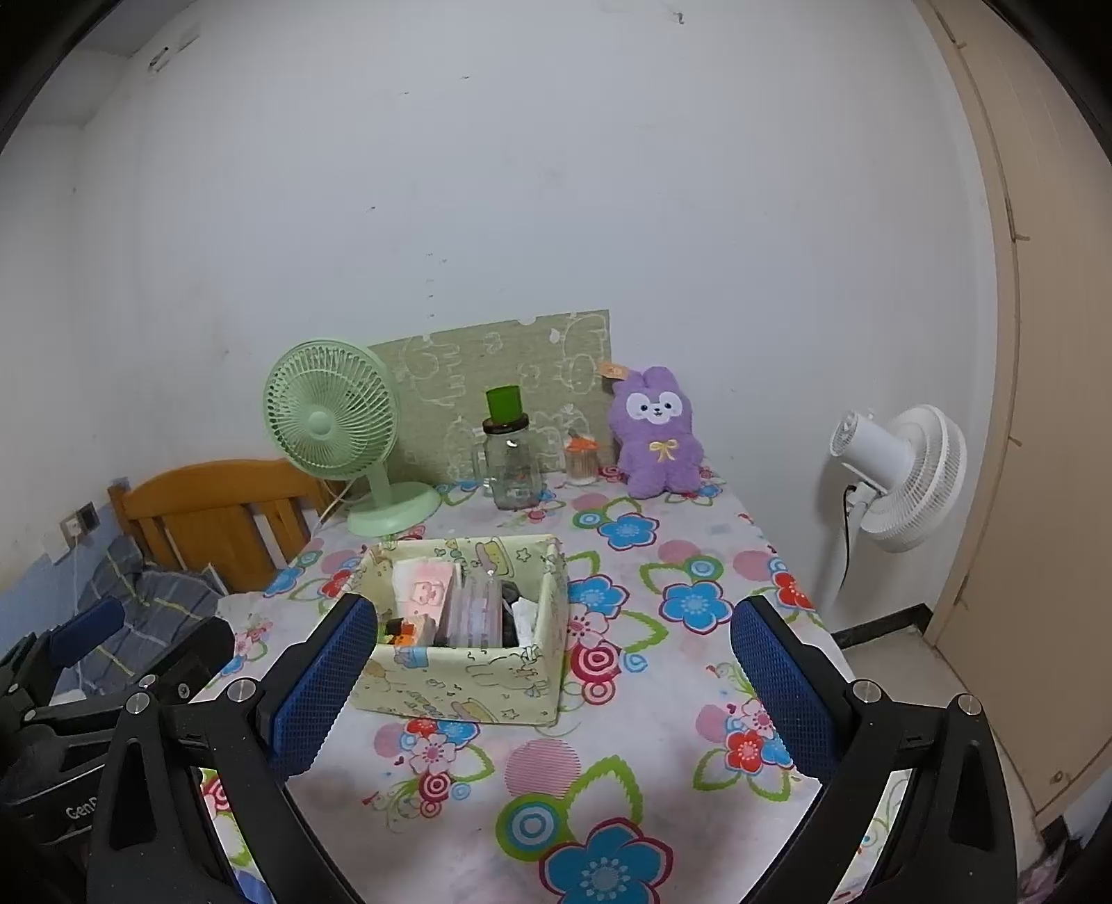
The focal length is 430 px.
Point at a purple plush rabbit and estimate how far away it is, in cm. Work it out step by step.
Location: (655, 435)
Endpoints: (616, 442), (692, 426)
Size in pixels = sqrt((692 - 616)**2 + (442 - 426)**2) = 78 px
Physical size ~ 12.6 cm
Depth = focal length * physical size / size in pixels = 430 * 12.6 / 78 = 69.5 cm
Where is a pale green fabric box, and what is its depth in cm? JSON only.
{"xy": [466, 679], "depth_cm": 28.6}
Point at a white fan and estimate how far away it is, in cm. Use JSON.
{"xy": [897, 480], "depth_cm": 58.5}
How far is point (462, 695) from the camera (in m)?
0.295
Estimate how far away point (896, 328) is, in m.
0.666
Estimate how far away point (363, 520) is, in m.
0.665
